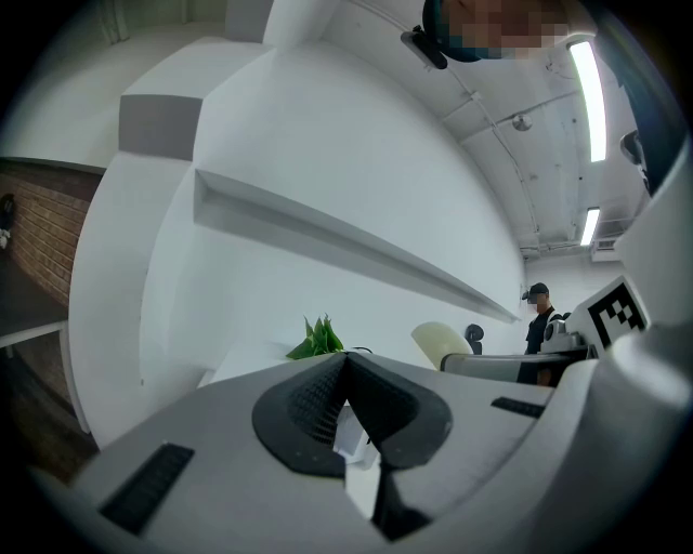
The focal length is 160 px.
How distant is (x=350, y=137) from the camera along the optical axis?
639 millimetres

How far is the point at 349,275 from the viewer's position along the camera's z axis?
790 millimetres

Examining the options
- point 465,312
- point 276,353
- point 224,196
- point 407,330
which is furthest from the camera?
point 465,312

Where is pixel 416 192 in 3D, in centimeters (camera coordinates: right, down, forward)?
(40.0, -47.3, 82.4)

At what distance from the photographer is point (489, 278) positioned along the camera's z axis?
1.341 meters

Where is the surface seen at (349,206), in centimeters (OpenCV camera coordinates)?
(1.4, -27.6, 62.0)

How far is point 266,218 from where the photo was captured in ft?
2.060

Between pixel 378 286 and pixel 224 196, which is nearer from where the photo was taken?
pixel 224 196

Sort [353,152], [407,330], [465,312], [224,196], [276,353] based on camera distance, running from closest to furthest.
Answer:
[276,353], [224,196], [353,152], [407,330], [465,312]

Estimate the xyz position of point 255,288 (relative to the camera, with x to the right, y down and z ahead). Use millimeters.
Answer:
(-359, 52, 597)

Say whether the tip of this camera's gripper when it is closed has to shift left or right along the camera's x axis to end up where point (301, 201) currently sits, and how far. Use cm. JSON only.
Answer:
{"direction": "left", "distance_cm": 16.3}

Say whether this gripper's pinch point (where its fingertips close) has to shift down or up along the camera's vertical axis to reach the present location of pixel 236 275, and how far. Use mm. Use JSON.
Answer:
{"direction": "up", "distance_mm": 53}

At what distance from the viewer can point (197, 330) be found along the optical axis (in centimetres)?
48.2

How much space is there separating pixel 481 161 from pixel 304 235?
2.346 metres

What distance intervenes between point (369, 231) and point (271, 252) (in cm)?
41.6

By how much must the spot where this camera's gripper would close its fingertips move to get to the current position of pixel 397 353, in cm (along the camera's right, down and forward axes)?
(30.9, 42.1, 80.0)

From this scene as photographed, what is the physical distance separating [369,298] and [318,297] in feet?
0.898

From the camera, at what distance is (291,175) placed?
518mm

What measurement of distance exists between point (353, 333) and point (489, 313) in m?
2.060

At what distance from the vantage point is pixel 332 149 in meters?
0.595

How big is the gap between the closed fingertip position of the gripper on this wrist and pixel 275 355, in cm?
32.9

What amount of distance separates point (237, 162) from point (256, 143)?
109 mm

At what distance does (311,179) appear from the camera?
1.808 feet

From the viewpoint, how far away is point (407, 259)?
0.857 m

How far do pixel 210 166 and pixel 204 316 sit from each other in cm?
54.2

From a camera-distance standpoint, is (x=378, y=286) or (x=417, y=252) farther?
(x=378, y=286)

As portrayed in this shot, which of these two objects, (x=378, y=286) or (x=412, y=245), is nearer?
(x=412, y=245)
